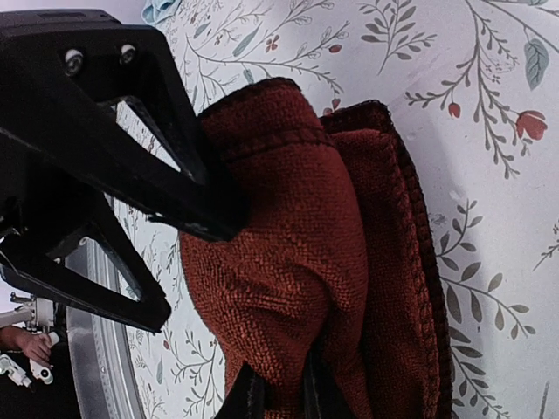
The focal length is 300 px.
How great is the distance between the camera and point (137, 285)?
0.388ft

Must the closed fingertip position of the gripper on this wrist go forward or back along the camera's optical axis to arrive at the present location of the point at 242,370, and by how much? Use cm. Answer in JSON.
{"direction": "back", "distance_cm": 2.3}

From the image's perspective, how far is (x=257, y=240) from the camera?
80mm

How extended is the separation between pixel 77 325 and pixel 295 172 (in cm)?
69.0

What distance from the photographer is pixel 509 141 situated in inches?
3.16

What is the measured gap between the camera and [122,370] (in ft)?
0.94

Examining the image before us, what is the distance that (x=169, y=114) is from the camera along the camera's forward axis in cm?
8.6

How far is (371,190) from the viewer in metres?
0.11

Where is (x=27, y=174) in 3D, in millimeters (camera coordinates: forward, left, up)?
(77, 88, 12)

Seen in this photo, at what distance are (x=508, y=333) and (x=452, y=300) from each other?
0.079 feet

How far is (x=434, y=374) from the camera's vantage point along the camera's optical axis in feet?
0.26

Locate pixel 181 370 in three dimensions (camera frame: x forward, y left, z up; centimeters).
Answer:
(19.5, 7.6, -12.4)

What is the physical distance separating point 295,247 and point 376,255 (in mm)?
40

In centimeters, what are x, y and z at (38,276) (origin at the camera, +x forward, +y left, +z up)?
(8.8, 9.5, -2.7)

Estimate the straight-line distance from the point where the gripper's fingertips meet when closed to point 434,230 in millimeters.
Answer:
69

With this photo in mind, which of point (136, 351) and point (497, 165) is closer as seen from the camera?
point (497, 165)

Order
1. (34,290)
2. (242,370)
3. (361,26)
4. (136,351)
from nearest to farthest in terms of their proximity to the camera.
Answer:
(242,370)
(34,290)
(361,26)
(136,351)

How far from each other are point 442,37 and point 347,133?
0.06 m

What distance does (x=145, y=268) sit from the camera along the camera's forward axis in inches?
4.90

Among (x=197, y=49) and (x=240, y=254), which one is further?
(x=197, y=49)

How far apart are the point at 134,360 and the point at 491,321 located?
31.9 centimetres

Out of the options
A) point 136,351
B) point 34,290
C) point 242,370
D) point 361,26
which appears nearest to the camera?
point 242,370

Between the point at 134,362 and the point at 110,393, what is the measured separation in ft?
0.45

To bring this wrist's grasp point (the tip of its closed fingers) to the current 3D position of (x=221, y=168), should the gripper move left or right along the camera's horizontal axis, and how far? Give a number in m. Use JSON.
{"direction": "left", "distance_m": 0.019}

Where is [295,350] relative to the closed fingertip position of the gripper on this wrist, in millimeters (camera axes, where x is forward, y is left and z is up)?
(-19, -3, 14)

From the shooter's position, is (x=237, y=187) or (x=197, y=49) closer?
(x=237, y=187)

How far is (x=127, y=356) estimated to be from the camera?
0.913 feet
